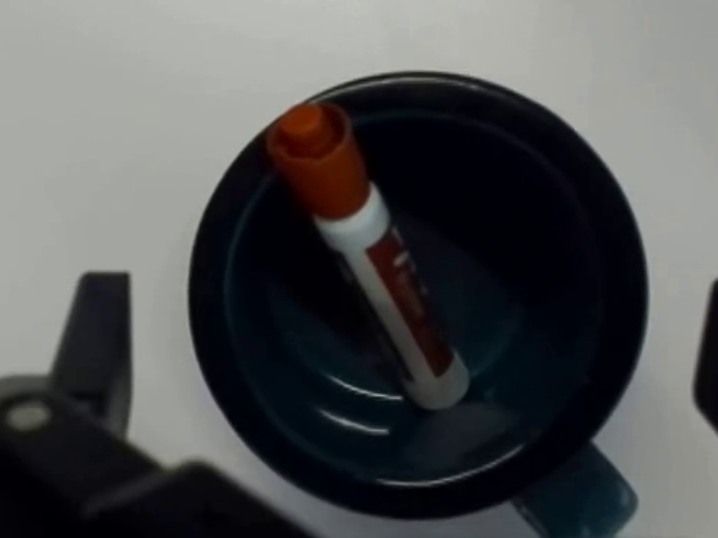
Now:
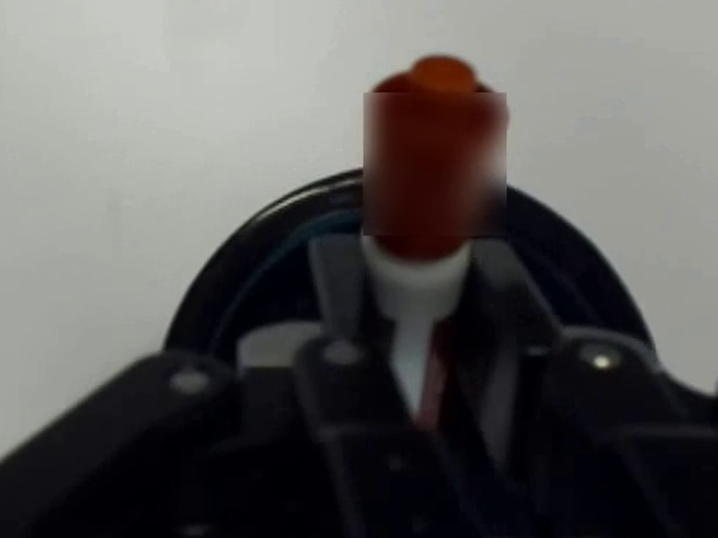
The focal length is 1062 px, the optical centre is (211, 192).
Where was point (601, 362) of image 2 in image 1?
on the gripper
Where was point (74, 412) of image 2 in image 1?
on the gripper
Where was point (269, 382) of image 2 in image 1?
on the gripper
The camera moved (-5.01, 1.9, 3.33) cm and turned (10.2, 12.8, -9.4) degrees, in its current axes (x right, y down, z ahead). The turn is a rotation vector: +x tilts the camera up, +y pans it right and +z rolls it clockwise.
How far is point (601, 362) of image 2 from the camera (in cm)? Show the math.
In image 1: it moves with the camera, so can't triangulate
Depth by eye ≈ 12.6 cm
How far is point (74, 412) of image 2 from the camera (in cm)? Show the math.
In image 1: it moves with the camera, so can't triangulate
Depth by eye ≈ 11.5 cm
